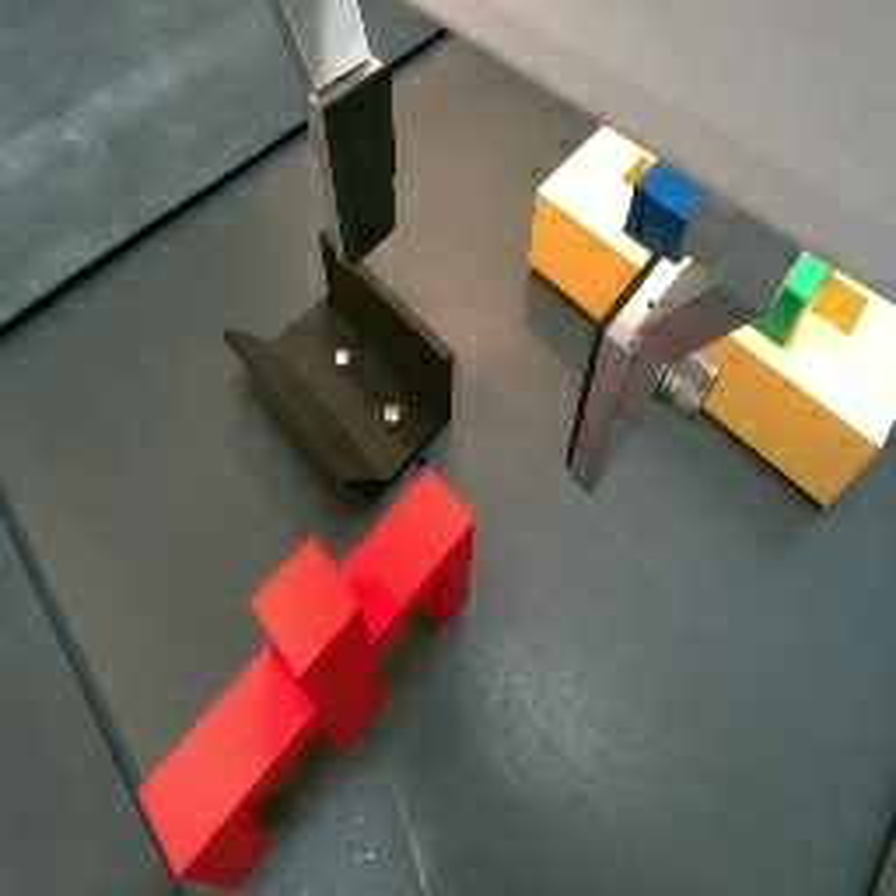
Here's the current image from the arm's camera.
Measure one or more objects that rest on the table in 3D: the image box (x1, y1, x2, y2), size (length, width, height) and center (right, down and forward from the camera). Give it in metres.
- red block: [252, 539, 385, 749], [0.034, 0.030, 0.100], [-0.051, 0.072, 0.242] m
- black metal bracket: [224, 231, 455, 490], [0.122, 0.088, 0.044], [-0.070, -0.036, 0.346] m

